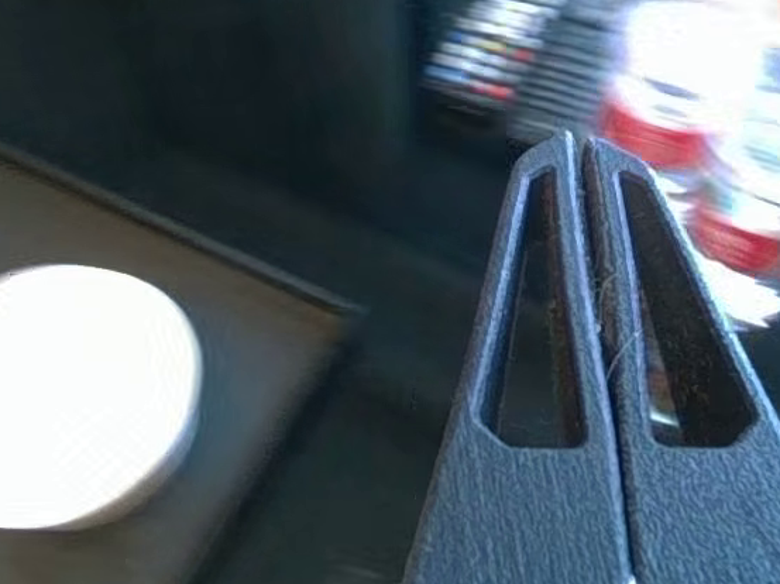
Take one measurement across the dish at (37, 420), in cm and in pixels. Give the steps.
Real span ≈ 12.4 cm
Edge pixels: (34, 529), (42, 265)
Span in pixels = √((42 − 34)² + (529 − 265)²) = 264 px
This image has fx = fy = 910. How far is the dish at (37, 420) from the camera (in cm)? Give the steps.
Depth = focal length × real span / span in pixels = 910 × 12.4 / 264 = 42.7 cm
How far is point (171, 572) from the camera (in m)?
0.404
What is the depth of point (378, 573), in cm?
41.2
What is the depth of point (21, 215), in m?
0.508
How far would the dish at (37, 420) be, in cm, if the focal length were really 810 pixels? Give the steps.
Depth = focal length × real span / span in pixels = 810 × 12.4 / 264 = 38.0 cm
